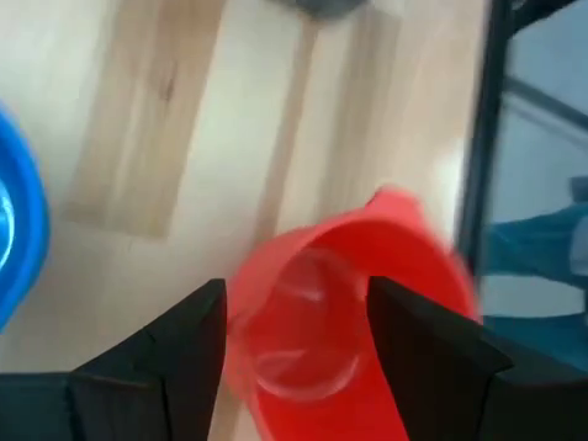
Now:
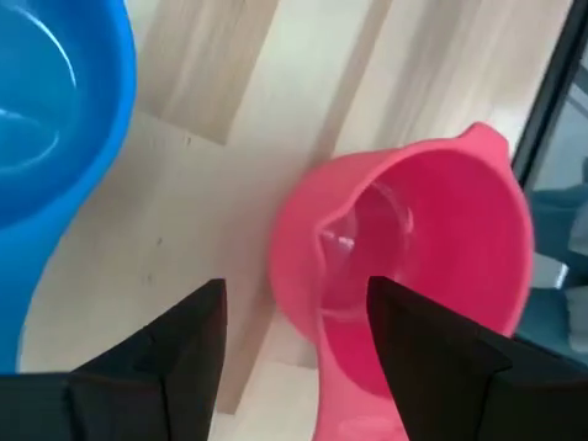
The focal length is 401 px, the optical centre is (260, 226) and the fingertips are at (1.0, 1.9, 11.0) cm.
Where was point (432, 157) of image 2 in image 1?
[351, 229]
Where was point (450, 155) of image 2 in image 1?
[364, 228]
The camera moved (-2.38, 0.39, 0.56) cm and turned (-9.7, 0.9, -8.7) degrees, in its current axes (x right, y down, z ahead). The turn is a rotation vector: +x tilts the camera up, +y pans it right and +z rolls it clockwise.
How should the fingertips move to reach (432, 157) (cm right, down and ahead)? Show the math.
Match in image 1: (351, 229)
Lens distortion: small
Without the rotation = (351, 229) rotated by (9.7, -0.9, 8.7) degrees = (349, 174)
Shift in x = 349 - 432 = -83 px
Pixels from centre = 349 - 260 = 89 px
Depth = (focal length · move right - pixels from centre · move ahead) / shift = (401 · (-2.38) - 89 · 0.56) / (-83) = (-954.38 - 49.84) / (-83) = -1004.22 / (-83) = 12.1 cm
Right of the camera = (x - centre x) · depth / focal length = (432 - 260) · 12.1 / 401 = 5.2 cm
Down from the camera = (y - centre y) · depth / focal length = (157 - 226) · 12.1 / 401 = -2.1 cm
Offset = (right, down, depth) - fingertips = (5.2, -2.1, 12.1) - (1.0, 1.9, 11.0) = (4.2, -4.0, 1.1) cm
Would the fingertips close on that exact spot? no
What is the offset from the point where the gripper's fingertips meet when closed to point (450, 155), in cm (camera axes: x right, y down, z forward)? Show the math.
Match in image 1: (364, 228)
Lens distortion: small
Without the rotation = (364, 228) rotated by (9.7, -0.9, 8.7) degrees = (362, 175)
Shift in x = 362 - 450 = -88 px
Pixels from centre = 362 - 260 = 102 px
Depth = (focal length · move right - pixels from centre · move ahead) / shift = (401 · (-2.38) - 102 · 0.56) / (-88) = (-954.38 - 57.12) / (-88) = -1011.5 / (-88) = 11.5 cm
Right of the camera = (x - centre x) · depth / focal length = (450 - 260) · 11.5 / 401 = 5.4 cm
Down from the camera = (y - centre y) · depth / focal length = (155 - 226) · 11.5 / 401 = -2.0 cm
Offset = (right, down, depth) - fingertips = (5.4, -2.0, 11.5) - (1.0, 1.9, 11.0) = (4.4, -3.9, 0.5) cm
Would the fingertips close on that exact spot? no
